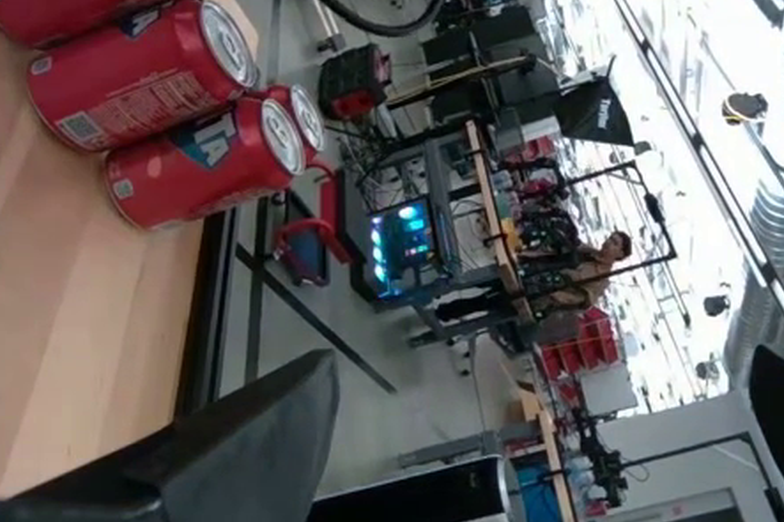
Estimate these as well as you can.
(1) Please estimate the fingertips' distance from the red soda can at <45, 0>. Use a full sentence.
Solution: From the end effector fingertips to the red soda can at <45, 0> it is 39.4 centimeters.
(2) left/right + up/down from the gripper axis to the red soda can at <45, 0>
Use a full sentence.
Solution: In the gripper's frame, pointing the fingers straight at the red soda can at <45, 0> calls for a shift of 26.7 centimeters to the left and 9.1 centimeters up.
